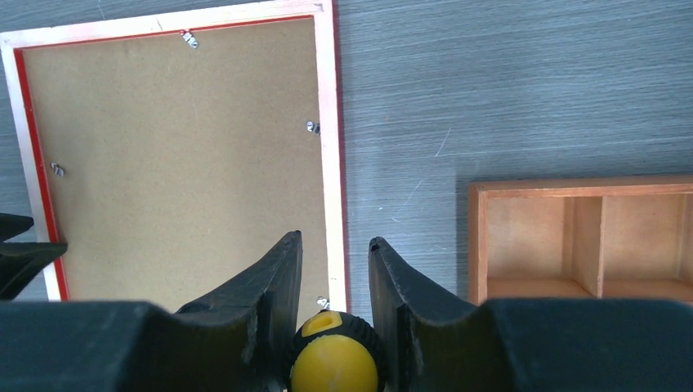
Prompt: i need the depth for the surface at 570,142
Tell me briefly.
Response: Maybe 29.3 centimeters.

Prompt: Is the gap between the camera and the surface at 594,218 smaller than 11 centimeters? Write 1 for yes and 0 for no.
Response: 0

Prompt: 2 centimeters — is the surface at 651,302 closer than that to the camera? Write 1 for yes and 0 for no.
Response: 0

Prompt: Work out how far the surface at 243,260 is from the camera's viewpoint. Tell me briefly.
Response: Close to 35.2 centimeters.

